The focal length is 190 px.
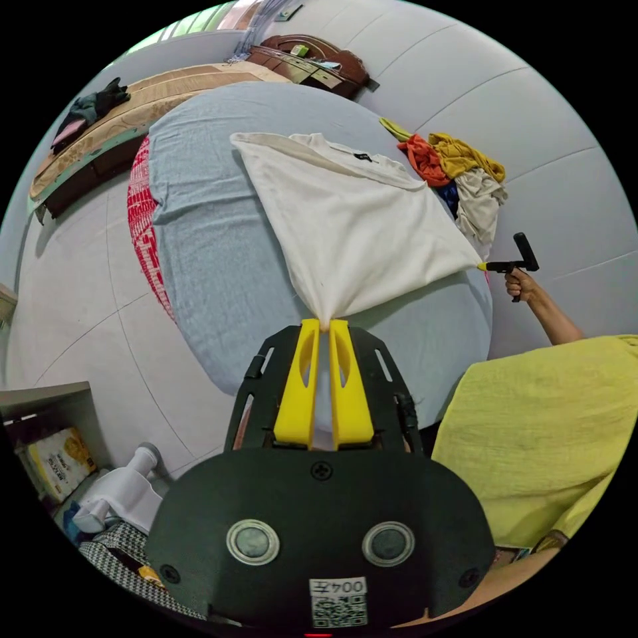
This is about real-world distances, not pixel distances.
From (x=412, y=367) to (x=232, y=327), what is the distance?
383mm

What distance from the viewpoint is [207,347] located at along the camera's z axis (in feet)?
0.75

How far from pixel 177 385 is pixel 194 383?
0.403ft

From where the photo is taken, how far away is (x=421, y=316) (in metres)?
0.45

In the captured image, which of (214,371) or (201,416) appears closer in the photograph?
(214,371)

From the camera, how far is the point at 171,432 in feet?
2.97

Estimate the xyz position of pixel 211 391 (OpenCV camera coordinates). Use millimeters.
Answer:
(-749, 438, 1097)

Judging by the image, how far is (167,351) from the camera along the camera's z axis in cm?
100.6

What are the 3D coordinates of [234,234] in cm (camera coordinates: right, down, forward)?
(-14.5, -15.3, 27.1)

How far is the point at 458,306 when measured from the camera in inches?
23.07

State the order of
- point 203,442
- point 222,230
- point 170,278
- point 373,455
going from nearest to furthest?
point 373,455, point 170,278, point 222,230, point 203,442

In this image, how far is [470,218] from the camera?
72.2cm

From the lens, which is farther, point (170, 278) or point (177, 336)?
point (177, 336)

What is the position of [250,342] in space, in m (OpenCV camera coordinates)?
(-0.102, 0.023, 0.257)

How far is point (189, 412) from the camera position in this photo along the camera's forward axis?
100.1 cm

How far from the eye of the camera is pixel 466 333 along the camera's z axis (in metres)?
0.58

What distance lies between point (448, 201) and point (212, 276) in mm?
1238

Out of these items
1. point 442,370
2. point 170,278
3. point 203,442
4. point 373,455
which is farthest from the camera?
point 203,442

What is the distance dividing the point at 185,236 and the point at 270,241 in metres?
0.14

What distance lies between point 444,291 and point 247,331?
1.976ft

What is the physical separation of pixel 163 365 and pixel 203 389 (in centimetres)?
32.9

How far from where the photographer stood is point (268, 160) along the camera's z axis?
0.30 metres
